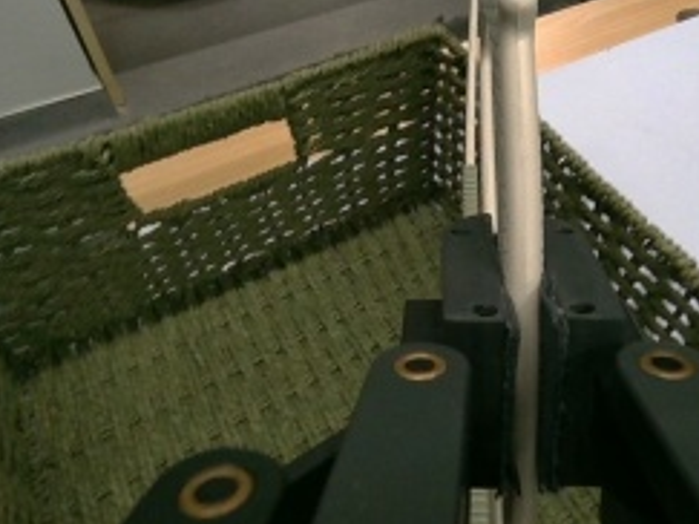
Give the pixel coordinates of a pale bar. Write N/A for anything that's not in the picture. (522, 174)
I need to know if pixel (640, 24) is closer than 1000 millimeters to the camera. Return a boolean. true
